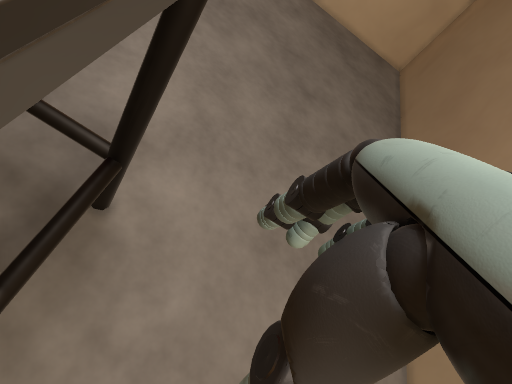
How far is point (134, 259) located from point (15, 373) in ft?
1.188

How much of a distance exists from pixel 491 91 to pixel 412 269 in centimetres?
218.7

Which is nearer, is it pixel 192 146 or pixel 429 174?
pixel 429 174

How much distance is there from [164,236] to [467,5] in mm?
2806

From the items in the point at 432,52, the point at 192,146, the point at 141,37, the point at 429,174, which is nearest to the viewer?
the point at 429,174

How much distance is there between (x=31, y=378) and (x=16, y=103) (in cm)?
80.7

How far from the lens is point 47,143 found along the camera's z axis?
107.0 cm

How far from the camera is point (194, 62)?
165.1 centimetres

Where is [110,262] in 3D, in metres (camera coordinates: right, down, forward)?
(-0.395, 0.191, 0.984)

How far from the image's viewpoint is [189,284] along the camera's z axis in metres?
1.070

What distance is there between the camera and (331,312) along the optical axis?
78 millimetres

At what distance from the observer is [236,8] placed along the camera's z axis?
7.026 ft

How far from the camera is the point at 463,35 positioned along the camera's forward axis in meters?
2.453

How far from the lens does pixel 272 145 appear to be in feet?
5.347

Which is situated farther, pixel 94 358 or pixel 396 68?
pixel 396 68

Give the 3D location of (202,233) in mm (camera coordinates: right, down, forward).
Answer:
(-175, 136, 1188)

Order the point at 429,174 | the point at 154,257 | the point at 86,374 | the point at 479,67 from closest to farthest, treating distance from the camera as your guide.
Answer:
the point at 429,174
the point at 86,374
the point at 154,257
the point at 479,67

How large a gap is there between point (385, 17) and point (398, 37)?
0.637 feet

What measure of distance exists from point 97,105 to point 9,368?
0.819 meters

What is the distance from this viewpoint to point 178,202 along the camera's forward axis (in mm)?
1203

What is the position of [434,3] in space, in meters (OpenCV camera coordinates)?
(1.321, -1.395, 2.685)

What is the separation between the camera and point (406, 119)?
8.124 ft

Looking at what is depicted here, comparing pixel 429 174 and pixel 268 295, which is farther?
pixel 268 295
